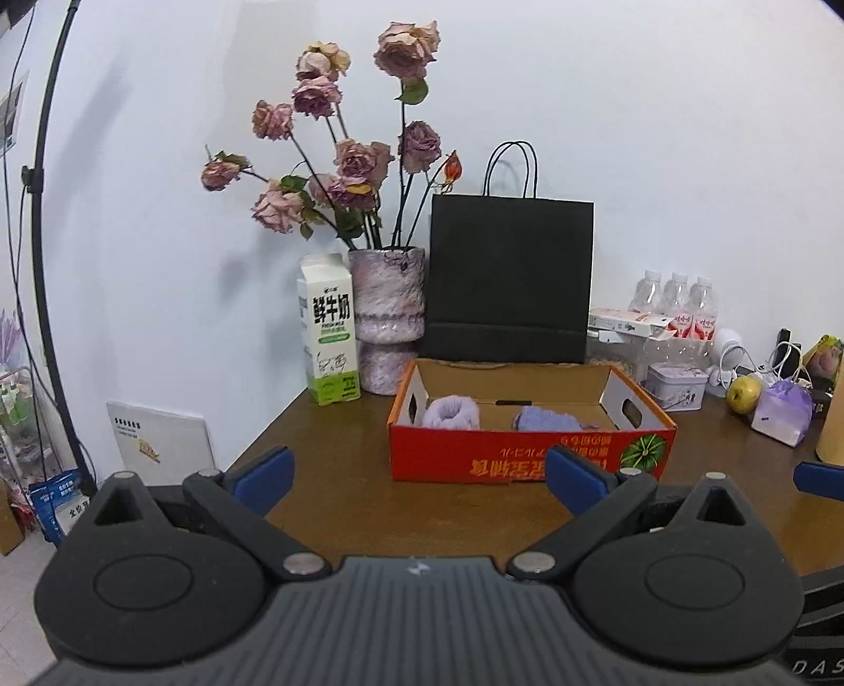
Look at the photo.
Q1. Which horizontal direction must the red cardboard box @ 634,434 itself travel to be centred in the picture?
A1. left

Q2. For reaching the red cardboard box @ 634,434, does the black paper bag @ 511,263 go up or down in the picture?
A2. down

Q3. Is the black paper bag @ 511,263 narrow enough relative to a 160 mm gripper opening? Return a boolean.
A3. false

Q4. Does the black paper bag @ 511,263 lie closer to the camera than the red cardboard box @ 634,434, or farther from it?
A4. farther

